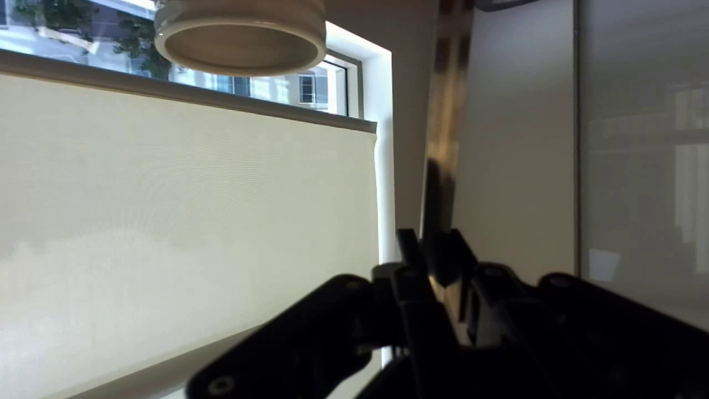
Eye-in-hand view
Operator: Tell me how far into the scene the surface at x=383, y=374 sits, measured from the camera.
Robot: Approximately 3.5 inches.
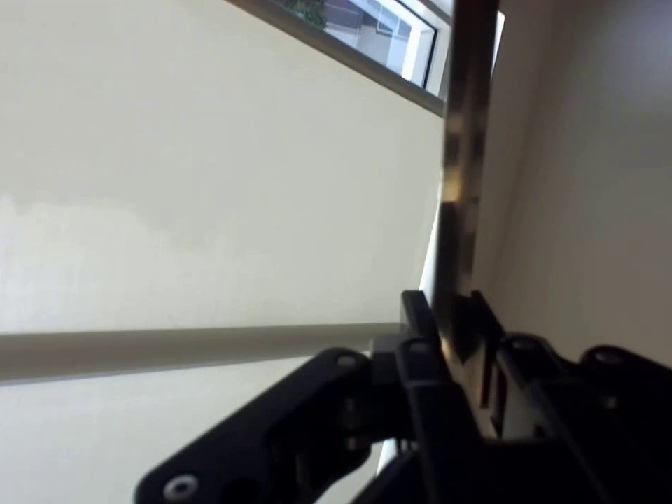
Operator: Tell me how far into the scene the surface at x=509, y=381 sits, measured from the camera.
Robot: Approximately 4.6 inches.
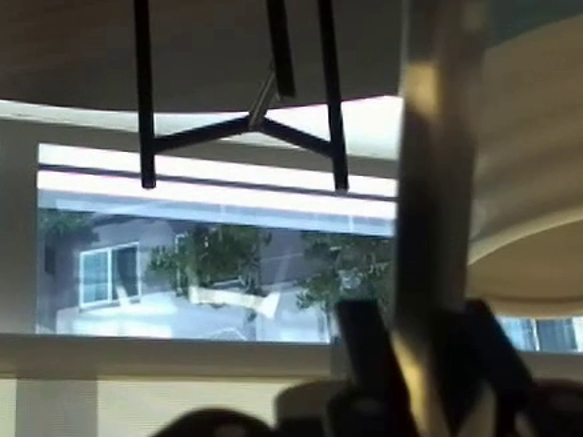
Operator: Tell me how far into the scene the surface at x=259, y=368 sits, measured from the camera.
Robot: Approximately 34.7 inches.
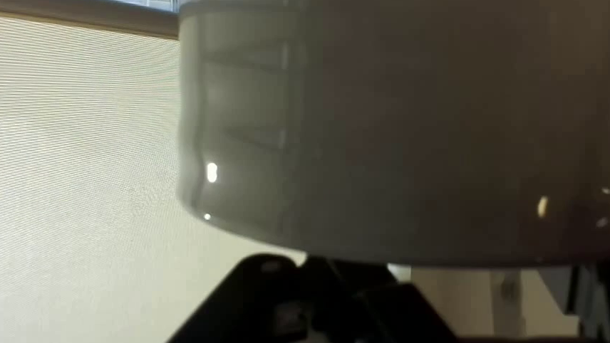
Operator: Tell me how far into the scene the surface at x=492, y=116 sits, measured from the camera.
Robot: Approximately 3.6 inches.
